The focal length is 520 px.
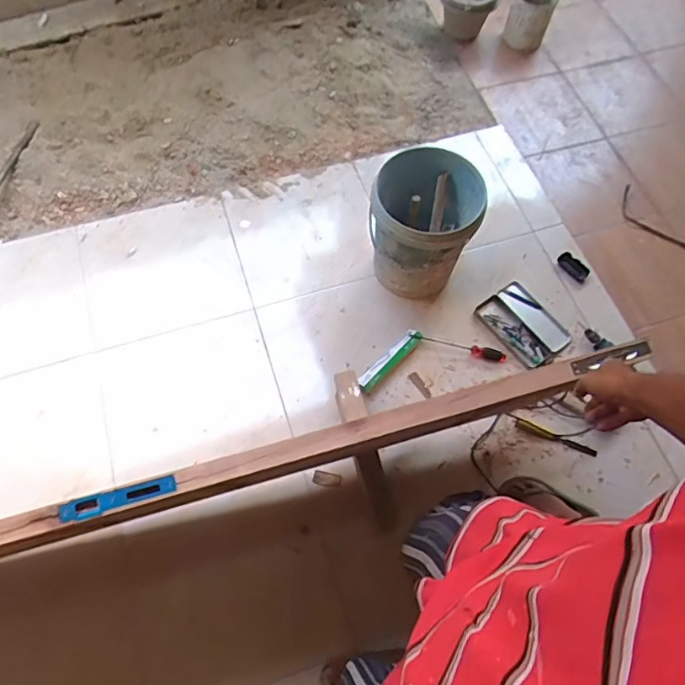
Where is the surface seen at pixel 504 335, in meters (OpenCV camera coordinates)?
(0.505, -0.022, 1.619)

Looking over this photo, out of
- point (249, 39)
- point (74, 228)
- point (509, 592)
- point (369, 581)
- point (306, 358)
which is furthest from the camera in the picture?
point (249, 39)

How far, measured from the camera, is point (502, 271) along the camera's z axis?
173.4cm

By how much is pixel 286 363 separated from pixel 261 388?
0.112 metres

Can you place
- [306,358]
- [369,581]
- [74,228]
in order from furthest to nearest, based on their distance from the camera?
[74,228]
[306,358]
[369,581]

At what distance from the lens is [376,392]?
1521 mm

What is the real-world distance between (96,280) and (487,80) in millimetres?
1843

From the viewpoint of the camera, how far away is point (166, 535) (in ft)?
4.385

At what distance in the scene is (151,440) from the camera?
1.495m

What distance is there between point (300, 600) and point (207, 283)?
3.321ft

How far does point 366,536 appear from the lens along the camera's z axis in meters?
1.419

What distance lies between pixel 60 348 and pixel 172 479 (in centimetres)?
102.6

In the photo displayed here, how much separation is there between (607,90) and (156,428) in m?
2.308

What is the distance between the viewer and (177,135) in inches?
78.90

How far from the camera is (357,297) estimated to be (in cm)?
167.3

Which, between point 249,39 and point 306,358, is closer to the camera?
point 306,358

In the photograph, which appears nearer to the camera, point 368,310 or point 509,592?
point 509,592

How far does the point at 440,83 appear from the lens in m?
2.257

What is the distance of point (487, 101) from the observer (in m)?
2.207

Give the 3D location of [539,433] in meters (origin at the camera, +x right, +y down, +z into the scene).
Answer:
(0.563, 0.261, 1.478)

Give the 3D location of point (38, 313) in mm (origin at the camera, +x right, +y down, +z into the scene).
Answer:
(-957, -91, 1645)

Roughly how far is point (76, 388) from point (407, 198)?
113.8 centimetres

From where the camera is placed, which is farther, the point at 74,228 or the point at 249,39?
the point at 249,39
